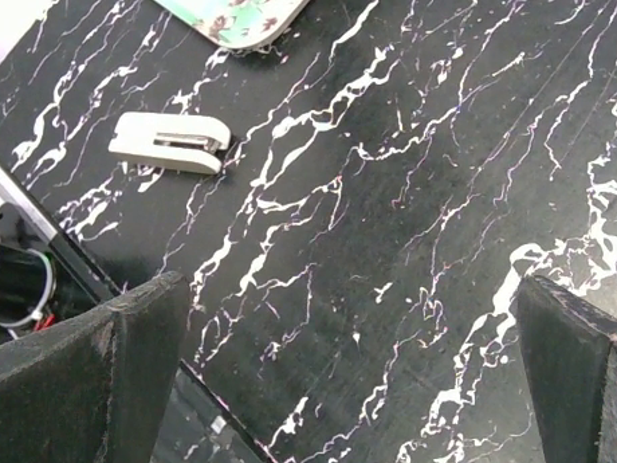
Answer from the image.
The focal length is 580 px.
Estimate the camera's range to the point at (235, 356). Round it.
0.43 m
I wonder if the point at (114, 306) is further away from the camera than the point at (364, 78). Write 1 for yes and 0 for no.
0
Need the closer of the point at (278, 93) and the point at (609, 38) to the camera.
the point at (609, 38)
